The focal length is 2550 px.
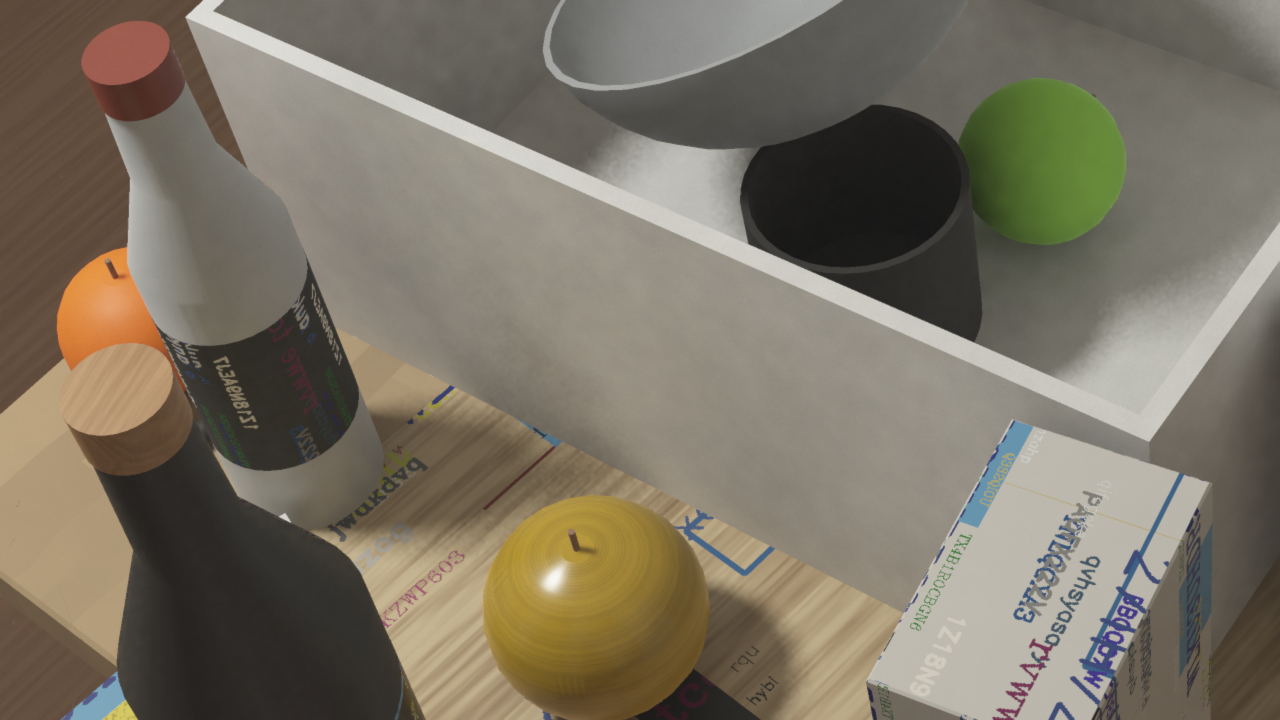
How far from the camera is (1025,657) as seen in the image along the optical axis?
0.707 m

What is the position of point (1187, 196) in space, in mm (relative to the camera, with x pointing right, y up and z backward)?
(220, 66, -1024)

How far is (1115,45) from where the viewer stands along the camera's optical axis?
1.084 metres

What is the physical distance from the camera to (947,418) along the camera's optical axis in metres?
0.807

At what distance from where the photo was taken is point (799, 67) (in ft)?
2.927

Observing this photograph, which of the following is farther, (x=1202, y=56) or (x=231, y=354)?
(x=1202, y=56)

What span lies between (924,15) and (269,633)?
0.349 metres

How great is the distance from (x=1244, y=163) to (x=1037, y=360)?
0.129 meters

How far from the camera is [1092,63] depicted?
1080mm

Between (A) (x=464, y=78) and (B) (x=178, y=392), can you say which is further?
(A) (x=464, y=78)

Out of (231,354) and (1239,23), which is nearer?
(231,354)

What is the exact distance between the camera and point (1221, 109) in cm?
105.1

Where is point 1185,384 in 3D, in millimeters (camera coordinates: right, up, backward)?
(162, -7, -757)

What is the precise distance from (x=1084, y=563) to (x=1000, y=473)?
40 millimetres

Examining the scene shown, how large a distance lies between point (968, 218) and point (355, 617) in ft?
1.074

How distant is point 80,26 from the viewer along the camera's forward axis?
223.9 centimetres

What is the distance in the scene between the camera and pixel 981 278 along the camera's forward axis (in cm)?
101.5
